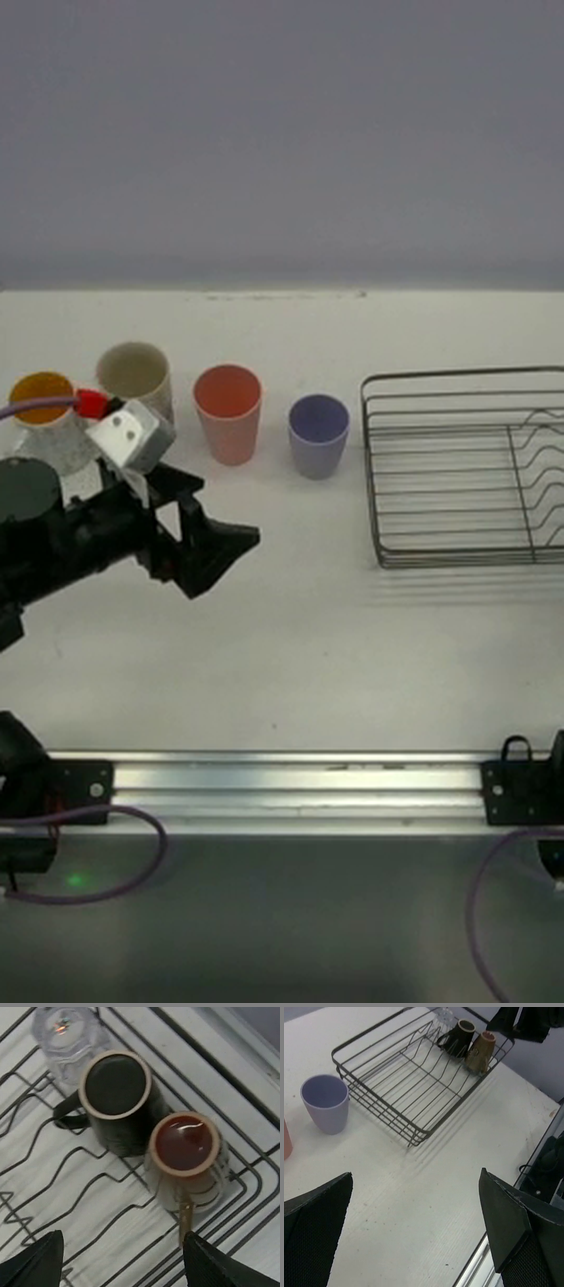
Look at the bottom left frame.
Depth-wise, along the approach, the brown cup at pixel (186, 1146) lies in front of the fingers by 69mm.
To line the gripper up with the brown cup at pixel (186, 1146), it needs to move 38mm right.
